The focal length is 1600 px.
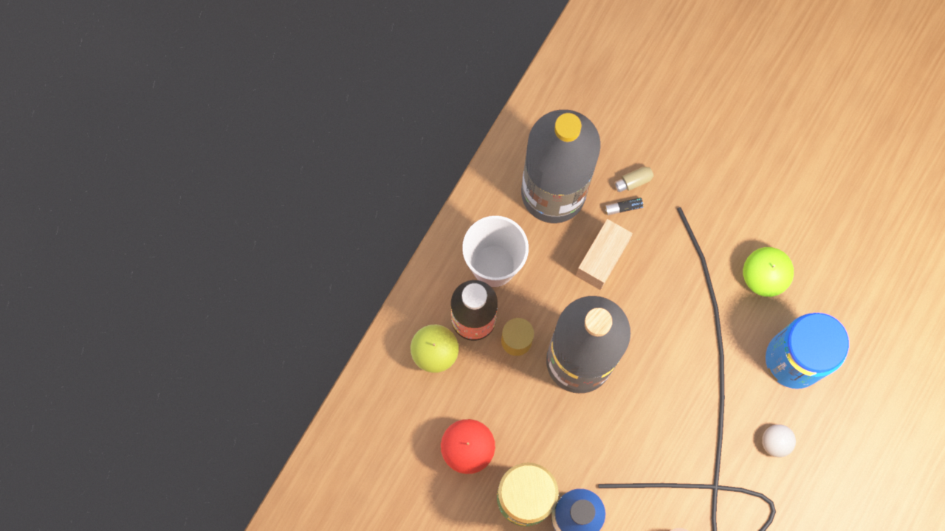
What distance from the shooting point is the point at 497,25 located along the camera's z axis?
298.0 centimetres

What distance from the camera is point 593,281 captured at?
6.893ft

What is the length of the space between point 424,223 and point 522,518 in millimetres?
1031

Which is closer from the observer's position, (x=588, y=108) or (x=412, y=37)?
(x=588, y=108)

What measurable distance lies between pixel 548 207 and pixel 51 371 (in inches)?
46.55

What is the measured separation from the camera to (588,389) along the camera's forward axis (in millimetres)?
2070

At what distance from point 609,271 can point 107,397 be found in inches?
45.02

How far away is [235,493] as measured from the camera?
2804mm

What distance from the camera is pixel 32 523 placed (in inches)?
109.90

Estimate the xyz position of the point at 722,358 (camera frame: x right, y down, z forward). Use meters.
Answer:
(0.329, 0.122, 2.105)

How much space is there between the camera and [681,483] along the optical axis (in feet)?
6.80

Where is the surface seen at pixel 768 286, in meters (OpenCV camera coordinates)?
(0.385, 0.027, 2.078)

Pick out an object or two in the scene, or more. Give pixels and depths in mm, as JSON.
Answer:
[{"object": "bottle", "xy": [579, 512], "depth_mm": 1931}]

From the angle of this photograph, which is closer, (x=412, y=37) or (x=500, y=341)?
(x=500, y=341)

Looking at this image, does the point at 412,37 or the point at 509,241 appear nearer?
the point at 509,241

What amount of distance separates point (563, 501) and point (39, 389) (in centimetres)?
124.1

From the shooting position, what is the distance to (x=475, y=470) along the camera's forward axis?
203.7cm

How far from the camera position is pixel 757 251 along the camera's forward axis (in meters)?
2.10
